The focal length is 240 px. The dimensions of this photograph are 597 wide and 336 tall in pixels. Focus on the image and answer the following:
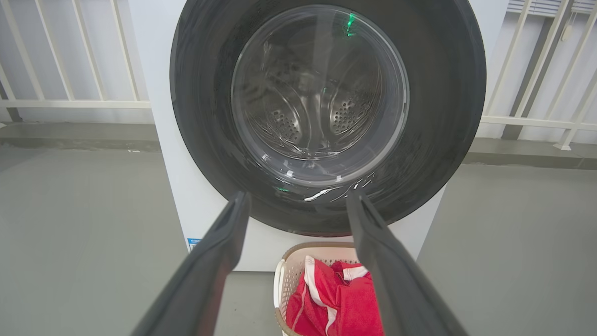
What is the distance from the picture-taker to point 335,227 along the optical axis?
1.735 ft

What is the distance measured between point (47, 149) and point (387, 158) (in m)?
2.004

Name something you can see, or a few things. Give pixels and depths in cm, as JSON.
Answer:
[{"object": "perforated steel drum", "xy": [345, 115], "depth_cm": 50.2}, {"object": "door", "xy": [322, 93], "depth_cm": 48.8}]

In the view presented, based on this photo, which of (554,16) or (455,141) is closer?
(455,141)

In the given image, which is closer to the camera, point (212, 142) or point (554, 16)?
point (212, 142)

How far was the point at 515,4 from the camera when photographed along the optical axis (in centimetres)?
116.5

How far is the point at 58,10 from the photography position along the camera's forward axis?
1169 millimetres

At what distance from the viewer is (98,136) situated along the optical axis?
4.668 ft

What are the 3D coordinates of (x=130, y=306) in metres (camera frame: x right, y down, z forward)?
(-0.435, 0.358, 0.598)

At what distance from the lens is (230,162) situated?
1.584 ft

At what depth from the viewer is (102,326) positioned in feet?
1.802

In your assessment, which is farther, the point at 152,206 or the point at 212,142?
the point at 152,206

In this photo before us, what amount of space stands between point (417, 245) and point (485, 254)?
37.4 centimetres

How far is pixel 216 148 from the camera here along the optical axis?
1.542 ft

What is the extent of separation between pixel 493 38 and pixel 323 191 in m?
0.407

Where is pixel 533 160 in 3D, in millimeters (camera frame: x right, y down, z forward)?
(1425, -45, 1398)

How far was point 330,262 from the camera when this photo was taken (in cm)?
62.0

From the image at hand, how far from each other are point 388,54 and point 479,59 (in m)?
0.135
